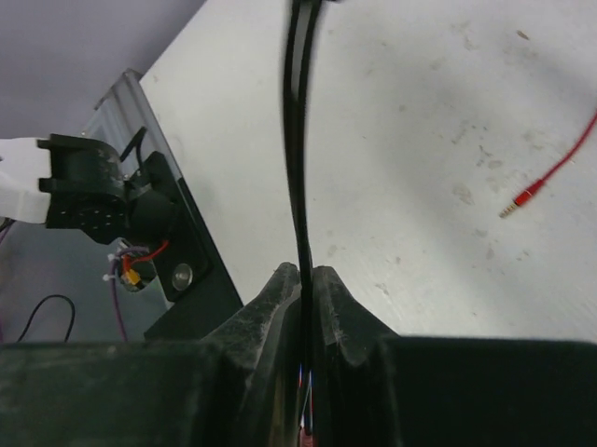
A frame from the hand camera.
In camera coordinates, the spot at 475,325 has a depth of 28.9 cm.
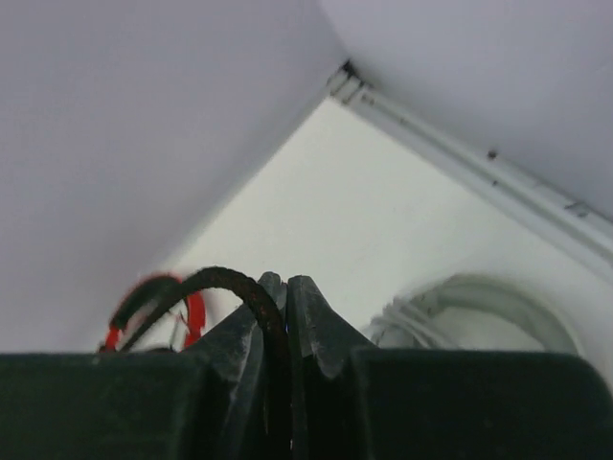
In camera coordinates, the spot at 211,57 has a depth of 50.5 cm.
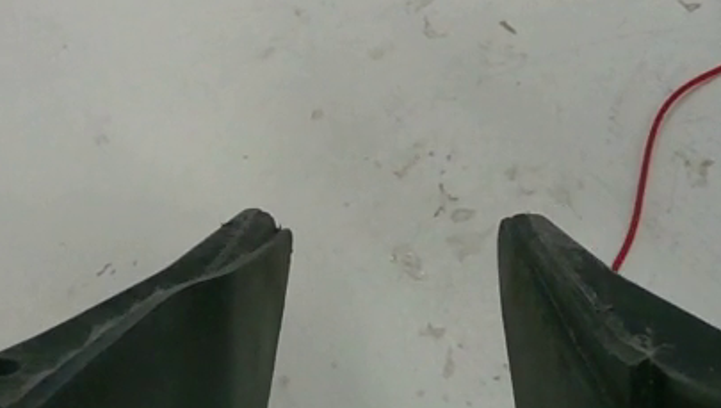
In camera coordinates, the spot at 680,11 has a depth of 37.5 cm.
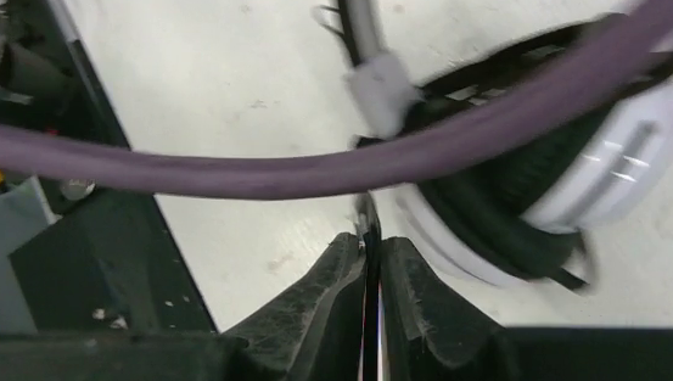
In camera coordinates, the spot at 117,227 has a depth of 43.3 cm.
